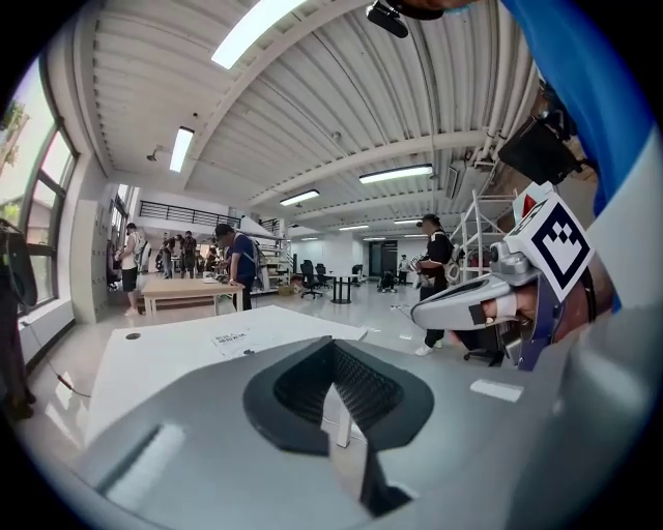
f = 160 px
Between pixel [392, 330] and the book at [233, 339], the nearer to the camera turns out to be the book at [233, 339].
Between pixel [384, 147] and pixel [385, 178], the nearer to the camera turns out to be pixel [384, 147].
Between pixel [392, 342] and pixel [399, 256], the nearer to the camera turns out to be pixel [392, 342].
Between pixel [362, 130] and pixel [324, 142], the nearer to the camera turns out to be pixel [362, 130].
Pixel [392, 342] lies at a distance from the book at [233, 339] of about 6.6 ft.
A straight line from pixel [384, 147] to pixel [385, 178] would be 1.6 ft long.
